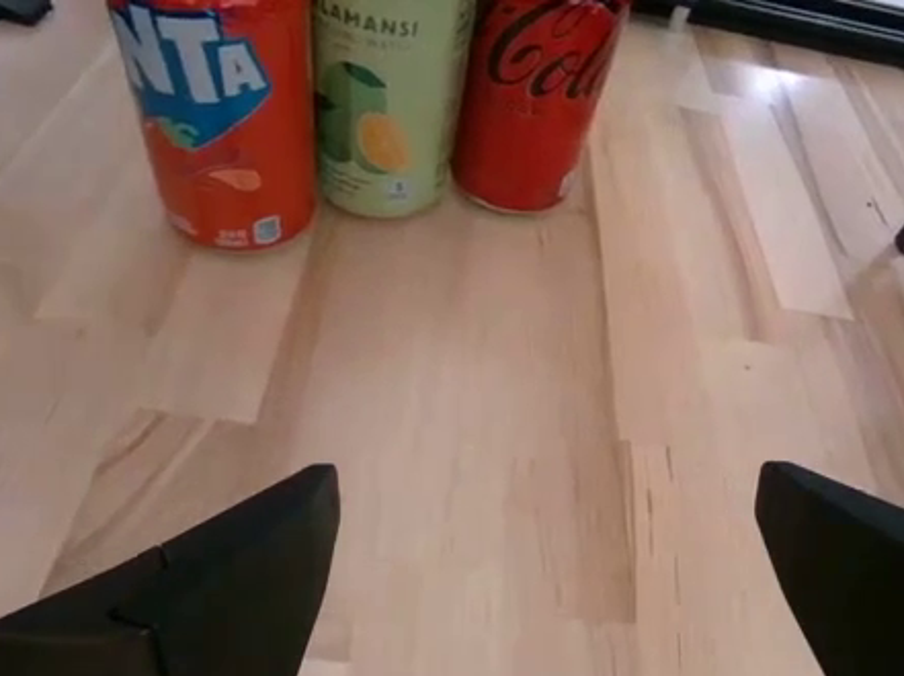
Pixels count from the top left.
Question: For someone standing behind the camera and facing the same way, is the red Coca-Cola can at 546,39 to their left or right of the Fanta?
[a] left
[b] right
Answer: [b] right

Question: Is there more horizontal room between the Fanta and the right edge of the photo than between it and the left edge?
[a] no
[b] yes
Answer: [b] yes

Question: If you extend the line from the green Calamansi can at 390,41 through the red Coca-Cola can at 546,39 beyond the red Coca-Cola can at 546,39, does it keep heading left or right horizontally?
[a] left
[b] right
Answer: [b] right

